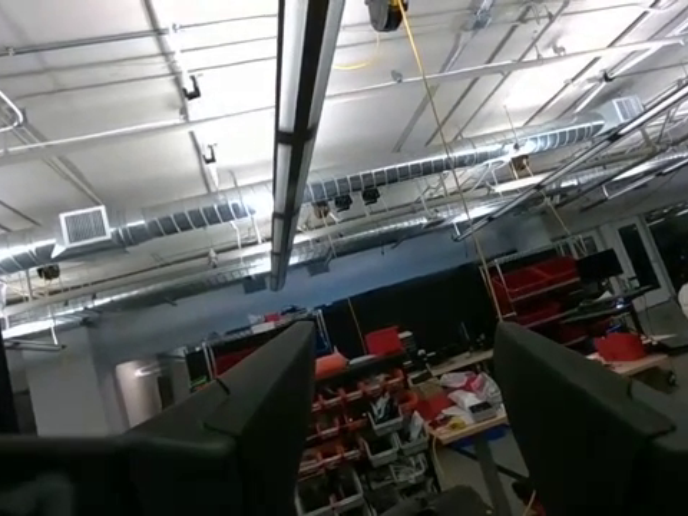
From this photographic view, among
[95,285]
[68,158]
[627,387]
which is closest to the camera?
[627,387]

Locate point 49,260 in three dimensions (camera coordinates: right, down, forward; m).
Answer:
(-2.398, 0.018, 3.820)

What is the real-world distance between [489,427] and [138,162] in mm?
3041

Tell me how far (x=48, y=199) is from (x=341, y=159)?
2.428 m

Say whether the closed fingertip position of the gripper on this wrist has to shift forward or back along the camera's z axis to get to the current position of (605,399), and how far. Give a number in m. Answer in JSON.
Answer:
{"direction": "back", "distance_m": 0.043}

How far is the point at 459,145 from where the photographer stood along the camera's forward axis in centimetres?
441.5

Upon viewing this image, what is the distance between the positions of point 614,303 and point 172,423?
4821mm

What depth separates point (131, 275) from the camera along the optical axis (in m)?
4.865

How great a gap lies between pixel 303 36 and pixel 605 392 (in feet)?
5.408

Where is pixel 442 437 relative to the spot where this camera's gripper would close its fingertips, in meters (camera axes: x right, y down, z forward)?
(0.459, 0.845, 2.092)

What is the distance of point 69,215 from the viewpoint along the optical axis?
3650mm

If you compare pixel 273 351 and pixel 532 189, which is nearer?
pixel 273 351

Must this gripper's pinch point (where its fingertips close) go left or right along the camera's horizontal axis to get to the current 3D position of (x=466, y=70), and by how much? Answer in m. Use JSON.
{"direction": "right", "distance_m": 0.891}

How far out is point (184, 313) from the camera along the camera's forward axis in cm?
522.9

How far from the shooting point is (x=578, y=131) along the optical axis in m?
4.465

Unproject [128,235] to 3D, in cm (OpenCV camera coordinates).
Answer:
(-178.5, -18.3, 388.0)

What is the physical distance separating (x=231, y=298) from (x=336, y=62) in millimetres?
3069

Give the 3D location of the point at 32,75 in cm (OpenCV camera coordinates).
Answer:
(-166.1, -97.4, 250.1)

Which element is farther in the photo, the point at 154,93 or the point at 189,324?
the point at 189,324

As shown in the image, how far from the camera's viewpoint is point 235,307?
5.225 metres

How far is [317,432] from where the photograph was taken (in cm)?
218.2

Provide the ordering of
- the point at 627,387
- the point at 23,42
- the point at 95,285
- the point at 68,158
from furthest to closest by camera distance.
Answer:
the point at 95,285
the point at 68,158
the point at 23,42
the point at 627,387

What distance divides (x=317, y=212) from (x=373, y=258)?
34.83 inches

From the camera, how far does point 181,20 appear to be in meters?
2.421

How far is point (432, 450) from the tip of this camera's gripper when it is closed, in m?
2.324

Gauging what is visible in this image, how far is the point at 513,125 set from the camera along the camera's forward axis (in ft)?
15.067
